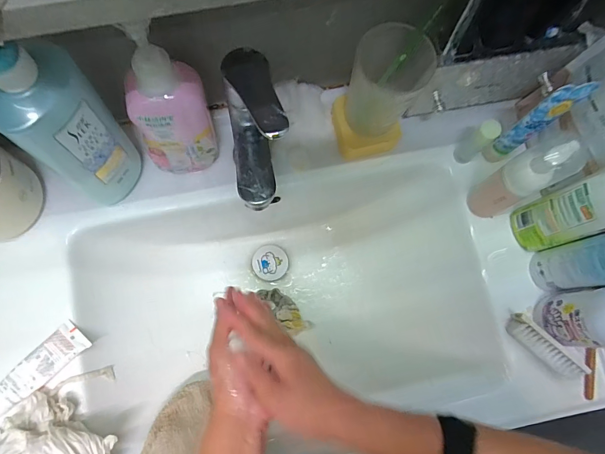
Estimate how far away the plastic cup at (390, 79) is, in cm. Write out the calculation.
Endpoints: (386, 22), (385, 132)
Actual size ≈ 13.4 cm
Size in pixels = √((386 − 385)² + (132 − 22)²) = 110 px
Focal length ≈ 350 px
Depth = focal length × actual size ÷ size in pixels = 350 × 13.4 ÷ 110 = 42.6 cm
